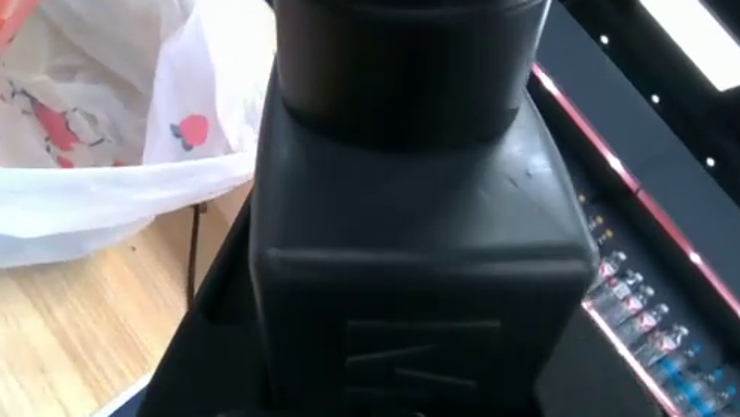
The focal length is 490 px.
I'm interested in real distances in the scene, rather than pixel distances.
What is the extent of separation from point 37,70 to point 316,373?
418 mm

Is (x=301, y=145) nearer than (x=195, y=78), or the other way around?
(x=301, y=145)

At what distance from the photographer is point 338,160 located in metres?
0.06

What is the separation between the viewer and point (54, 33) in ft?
1.28

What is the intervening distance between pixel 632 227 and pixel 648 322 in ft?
1.15

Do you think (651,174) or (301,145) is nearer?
(301,145)

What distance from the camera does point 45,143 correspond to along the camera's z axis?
0.32 meters

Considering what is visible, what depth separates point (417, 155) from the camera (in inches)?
2.47

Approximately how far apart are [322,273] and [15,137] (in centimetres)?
32.9

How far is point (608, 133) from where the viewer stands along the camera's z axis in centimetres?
189.8

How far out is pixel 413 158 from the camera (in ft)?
0.20

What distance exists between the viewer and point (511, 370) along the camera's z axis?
6.4 centimetres

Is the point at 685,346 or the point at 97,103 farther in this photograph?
the point at 685,346

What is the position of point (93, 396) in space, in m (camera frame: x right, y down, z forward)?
(-0.134, 0.091, 0.227)

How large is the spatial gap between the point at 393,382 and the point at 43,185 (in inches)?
7.27

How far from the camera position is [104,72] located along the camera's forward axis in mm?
409

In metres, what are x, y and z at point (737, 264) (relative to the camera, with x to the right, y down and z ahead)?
(1.292, 0.196, 1.816)

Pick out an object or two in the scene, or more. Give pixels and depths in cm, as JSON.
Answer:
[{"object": "dark bottle", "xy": [404, 213], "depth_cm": 5.7}]
